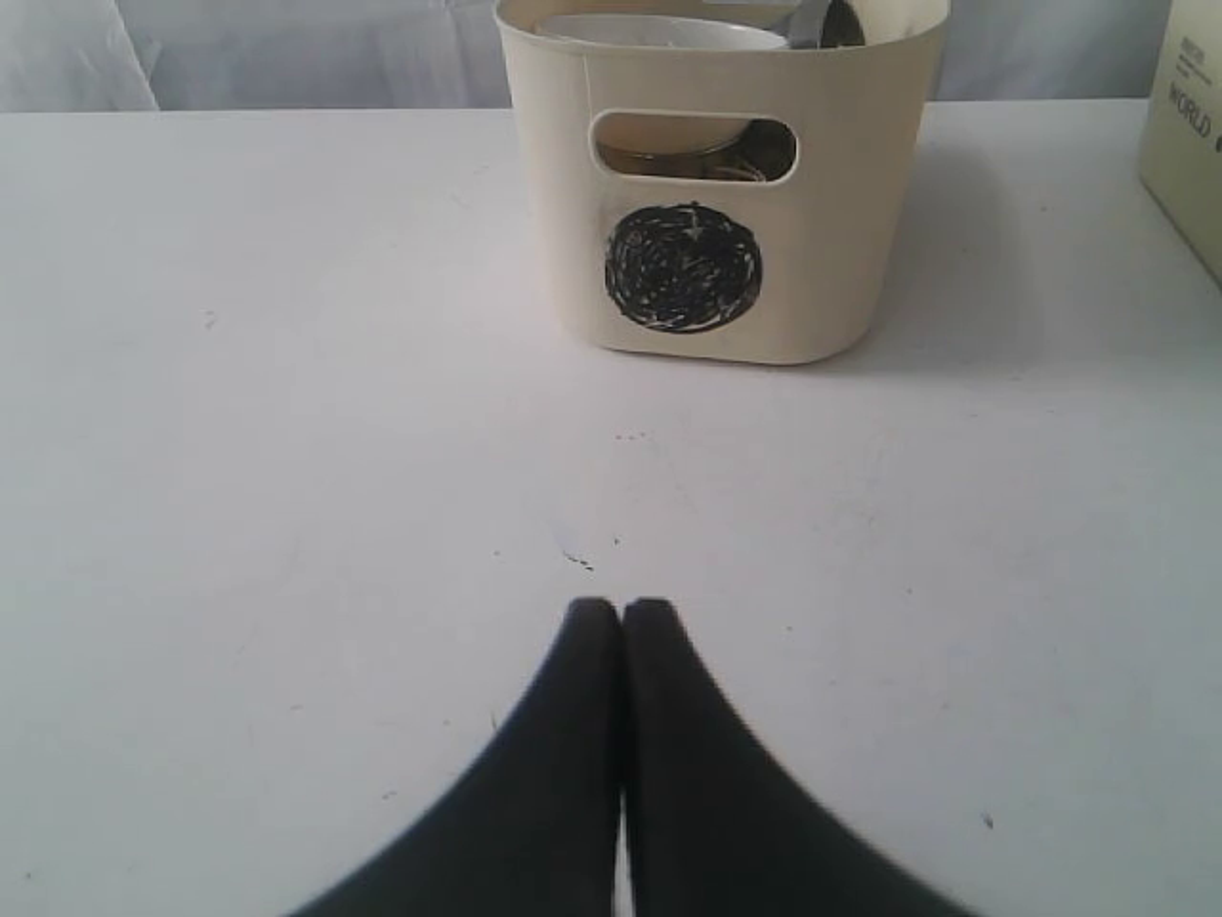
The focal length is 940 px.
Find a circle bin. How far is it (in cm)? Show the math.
Location: (753, 272)
Edges: (529, 182), (905, 182)
Size in pixels = 905 − 529 = 376 px
True size ≈ 15.1 cm
Depth = focal length × true size / size in pixels = 940 × 15.1 / 376 = 37.8 cm
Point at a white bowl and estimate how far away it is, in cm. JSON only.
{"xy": [663, 134], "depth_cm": 37.9}
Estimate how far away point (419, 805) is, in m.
0.27
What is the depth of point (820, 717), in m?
0.28
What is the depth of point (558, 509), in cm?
35.6
